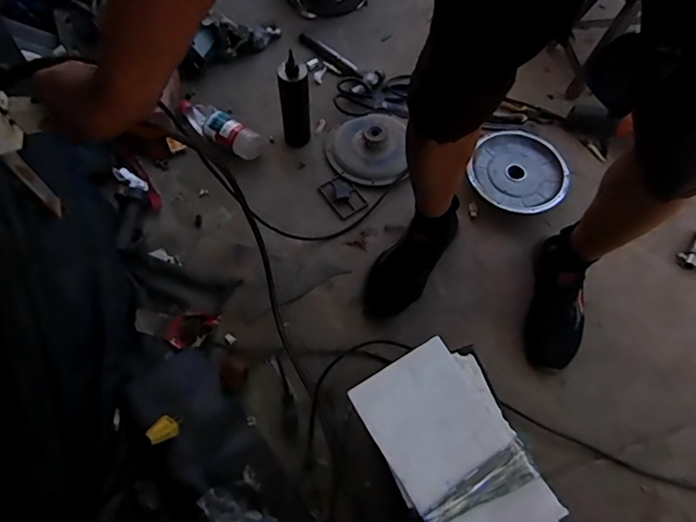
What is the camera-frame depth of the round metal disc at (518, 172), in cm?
109.4
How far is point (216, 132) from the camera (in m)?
1.085
